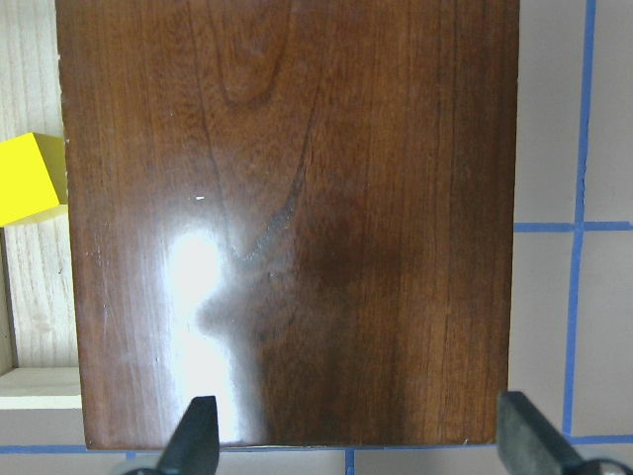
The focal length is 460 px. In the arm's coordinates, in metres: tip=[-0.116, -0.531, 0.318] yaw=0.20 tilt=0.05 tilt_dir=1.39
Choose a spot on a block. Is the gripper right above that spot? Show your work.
Block: pixel (34, 195)
Going straight down, the gripper lands at: (337, 323)
Error right in the picture ~ -0.196 m
Error up in the picture ~ 0.082 m
Picture right, in the arm's axes = (cos(yaw), sin(yaw)) = (cos(0.20), sin(0.20)) = (0.980, 0.199)
Picture up, in the arm's axes = (-sin(yaw), cos(yaw)) = (-0.199, 0.980)
Move = error right * picture right + error up * picture up = -0.196 * (0.980, 0.199) + 0.082 * (-0.199, 0.980) = (-0.208, 0.041) m
Target = tip + move = (-0.116, -0.531) + (-0.208, 0.041) = (-0.324, -0.490) m
Length of the move = sqrt((-0.208)**2 + 0.041**2) = 0.212 m
Lined up (within 0.02 m)? 0.212 >= 0.02, so no
